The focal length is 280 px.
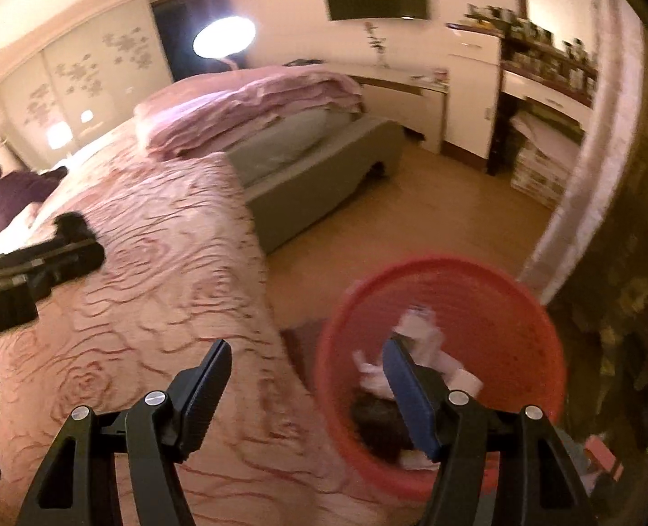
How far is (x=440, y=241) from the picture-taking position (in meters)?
1.017

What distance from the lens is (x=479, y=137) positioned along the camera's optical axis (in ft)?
3.915

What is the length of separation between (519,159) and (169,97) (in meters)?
1.826

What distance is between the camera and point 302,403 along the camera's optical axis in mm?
226

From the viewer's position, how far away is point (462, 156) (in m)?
1.357

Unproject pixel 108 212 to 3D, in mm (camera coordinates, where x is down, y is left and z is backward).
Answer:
(-74, 294, -296)

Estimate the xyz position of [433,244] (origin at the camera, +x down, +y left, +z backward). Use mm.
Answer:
(-73, -420, -1008)

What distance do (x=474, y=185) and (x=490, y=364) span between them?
1.254m

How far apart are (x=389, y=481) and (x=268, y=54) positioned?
3.699 meters

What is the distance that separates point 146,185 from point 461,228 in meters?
1.089

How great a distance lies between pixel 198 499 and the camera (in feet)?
0.306

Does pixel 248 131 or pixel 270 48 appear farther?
pixel 270 48

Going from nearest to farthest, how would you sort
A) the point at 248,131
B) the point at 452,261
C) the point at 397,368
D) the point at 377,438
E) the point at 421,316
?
the point at 397,368 < the point at 377,438 < the point at 452,261 < the point at 421,316 < the point at 248,131

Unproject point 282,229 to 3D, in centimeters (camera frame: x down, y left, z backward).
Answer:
(-12.4, 15.6, -103.1)

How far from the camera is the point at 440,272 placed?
0.817 feet

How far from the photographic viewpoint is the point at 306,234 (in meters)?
1.106

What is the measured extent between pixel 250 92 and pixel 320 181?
42.7cm

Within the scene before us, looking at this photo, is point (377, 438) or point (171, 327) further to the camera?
point (377, 438)

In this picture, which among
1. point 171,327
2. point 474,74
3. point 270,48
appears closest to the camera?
point 171,327

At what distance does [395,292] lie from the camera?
25.7cm

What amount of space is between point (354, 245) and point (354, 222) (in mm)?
129

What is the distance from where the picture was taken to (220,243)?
0.736ft

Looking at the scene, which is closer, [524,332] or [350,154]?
[524,332]
